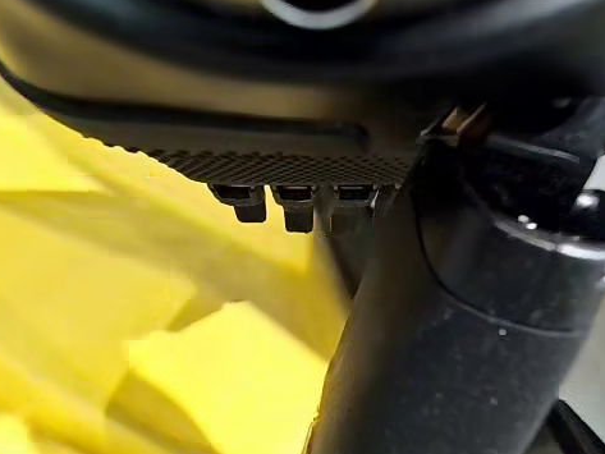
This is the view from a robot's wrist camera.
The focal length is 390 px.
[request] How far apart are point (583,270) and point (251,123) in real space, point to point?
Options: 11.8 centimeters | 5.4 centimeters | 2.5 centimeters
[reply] 5.4 centimeters
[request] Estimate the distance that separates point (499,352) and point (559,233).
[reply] 2.1 centimeters.
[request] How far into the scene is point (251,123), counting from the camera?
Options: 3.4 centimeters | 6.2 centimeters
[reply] 6.2 centimeters
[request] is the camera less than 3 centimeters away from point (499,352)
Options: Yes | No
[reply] No
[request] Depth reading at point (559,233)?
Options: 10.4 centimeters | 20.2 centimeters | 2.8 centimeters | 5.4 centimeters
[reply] 5.4 centimeters
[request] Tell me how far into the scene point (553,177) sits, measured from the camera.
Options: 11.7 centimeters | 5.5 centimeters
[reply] 5.5 centimeters
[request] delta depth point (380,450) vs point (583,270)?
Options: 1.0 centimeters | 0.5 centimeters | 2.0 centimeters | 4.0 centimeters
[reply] 2.0 centimeters
